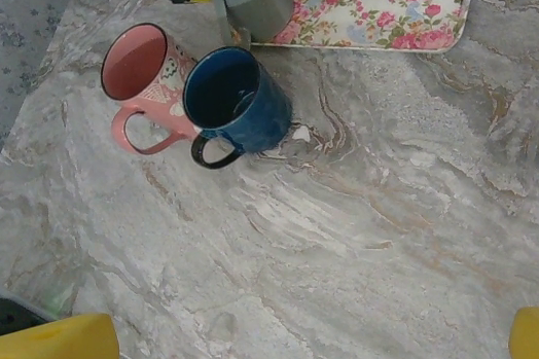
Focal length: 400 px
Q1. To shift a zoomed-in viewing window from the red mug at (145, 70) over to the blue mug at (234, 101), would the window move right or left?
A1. right

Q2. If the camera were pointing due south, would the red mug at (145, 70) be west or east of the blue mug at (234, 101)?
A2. east

